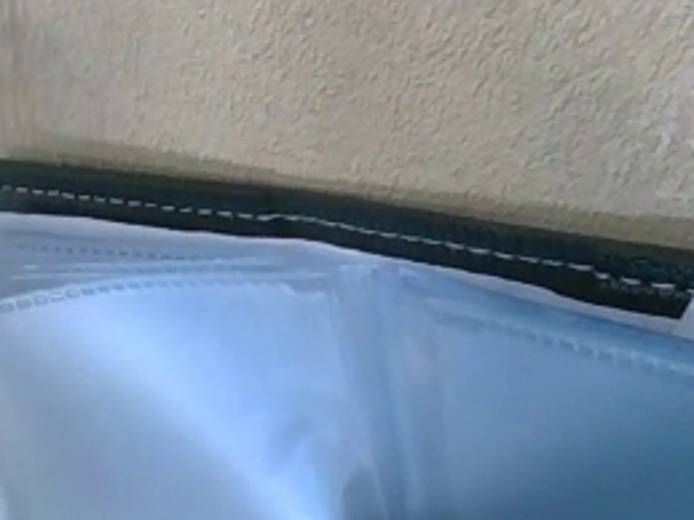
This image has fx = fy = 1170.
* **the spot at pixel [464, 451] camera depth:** 12.3 cm.
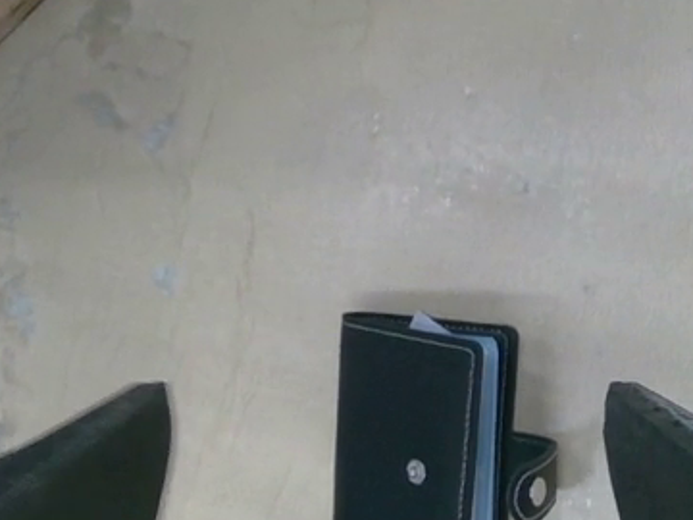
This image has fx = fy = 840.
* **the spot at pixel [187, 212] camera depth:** 40.5 cm.
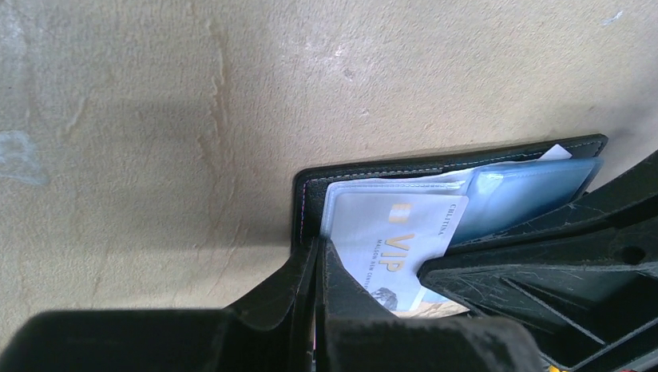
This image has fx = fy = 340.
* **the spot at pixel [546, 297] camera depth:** 14.9 cm.
